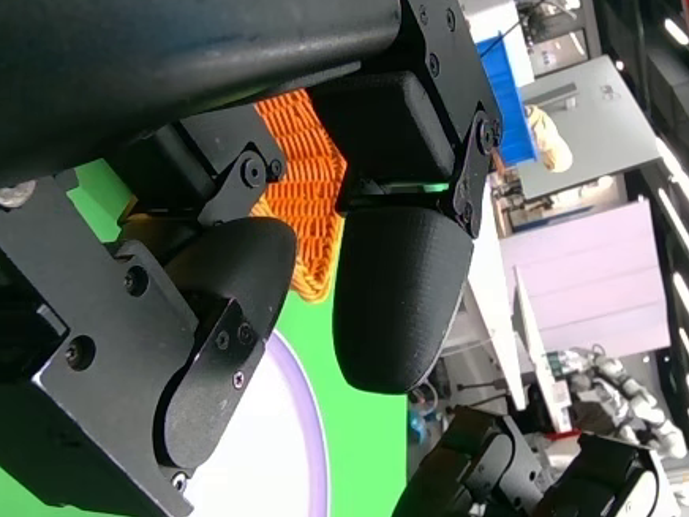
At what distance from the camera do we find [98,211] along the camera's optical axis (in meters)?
0.377

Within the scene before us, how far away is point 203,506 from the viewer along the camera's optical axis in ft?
1.246

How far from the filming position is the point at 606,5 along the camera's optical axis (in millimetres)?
5198

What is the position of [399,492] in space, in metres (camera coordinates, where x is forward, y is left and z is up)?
(0.710, -0.063, -0.262)

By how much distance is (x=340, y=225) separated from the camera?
1.599 feet

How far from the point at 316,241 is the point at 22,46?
1.334 ft

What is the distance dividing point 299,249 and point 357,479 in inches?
11.01

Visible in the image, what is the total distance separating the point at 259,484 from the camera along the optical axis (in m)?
0.435

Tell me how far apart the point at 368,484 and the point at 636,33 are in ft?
19.008

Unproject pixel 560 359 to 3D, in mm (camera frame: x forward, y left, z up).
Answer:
(2858, -1019, -478)

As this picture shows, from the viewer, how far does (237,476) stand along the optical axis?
1.362ft

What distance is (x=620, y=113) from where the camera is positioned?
1.500m

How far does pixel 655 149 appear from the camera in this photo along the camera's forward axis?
1.389m

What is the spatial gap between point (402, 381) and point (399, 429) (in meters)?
0.649

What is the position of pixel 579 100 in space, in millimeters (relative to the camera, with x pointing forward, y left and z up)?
(1589, -634, 427)

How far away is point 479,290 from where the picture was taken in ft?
4.961
